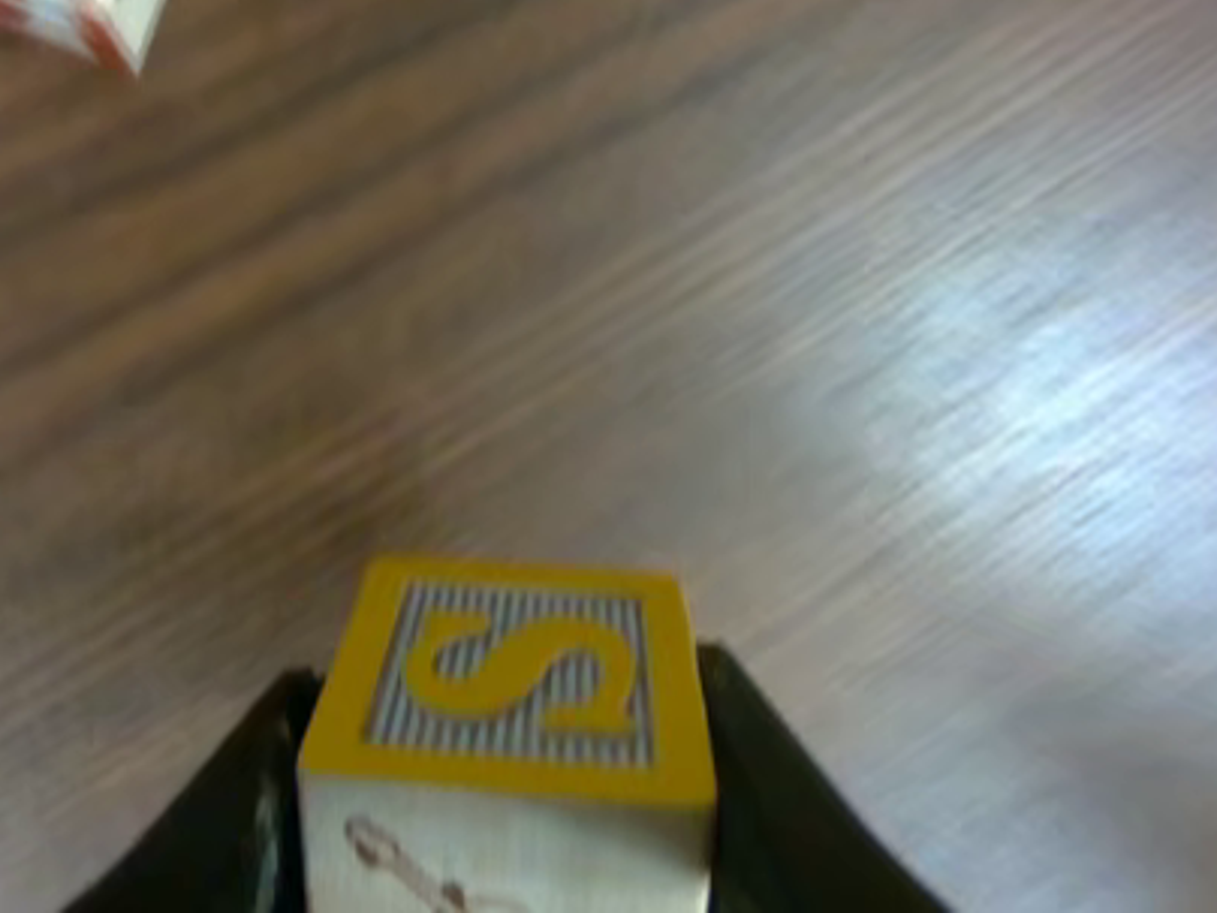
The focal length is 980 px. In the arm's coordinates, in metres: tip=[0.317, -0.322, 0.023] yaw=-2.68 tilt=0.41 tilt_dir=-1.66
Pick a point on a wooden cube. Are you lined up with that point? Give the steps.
Wooden cube: pixel (501, 760)
Where the gripper would land: (469, 719)
Error right in the image ≈ -0.003 m
Error up in the image ≈ 0.008 m (as if seen from straight overhead; perspective puts the point's pixel below the landing spot)
Image right, in the arm's axes = (cos(yaw), sin(yaw)) = (cos(-2.68), sin(-2.68)) = (-0.895, -0.445)
Image up, in the arm's axes = (-sin(yaw), cos(yaw)) = (0.445, -0.895)
Move = error right × image right + error up × image up = -0.003 × (-0.895, -0.445) + 0.008 × (0.445, -0.895) = (0.006, -0.006) m
New position = tip + move = (0.317, -0.322) + (0.006, -0.006) = (0.323, -0.328) m
Distance to move = √(0.006² + (-0.006)²) = 0.008 m
Lined up (within 0.02 m)? 0.008 < 0.02, so yes
